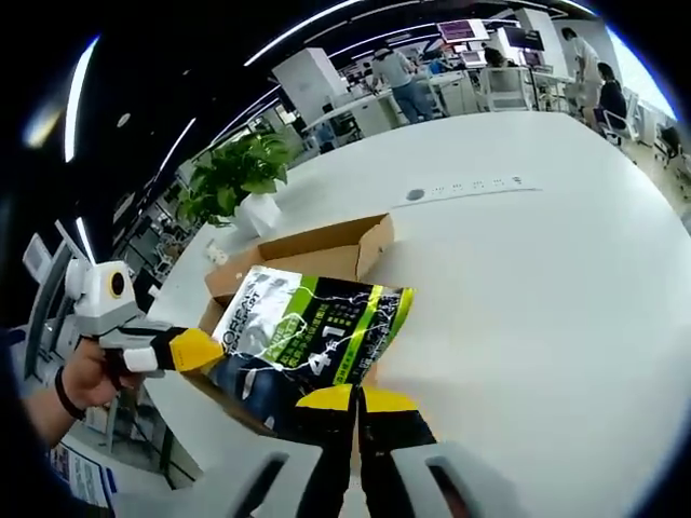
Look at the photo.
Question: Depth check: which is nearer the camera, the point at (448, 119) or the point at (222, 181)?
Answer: The point at (222, 181)

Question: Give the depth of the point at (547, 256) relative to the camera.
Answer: 217 mm

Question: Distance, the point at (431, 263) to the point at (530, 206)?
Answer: 205 mm

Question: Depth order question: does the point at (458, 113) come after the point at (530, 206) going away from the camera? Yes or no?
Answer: Yes

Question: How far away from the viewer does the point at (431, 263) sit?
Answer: 302 mm

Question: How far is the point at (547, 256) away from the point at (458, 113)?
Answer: 2966 mm

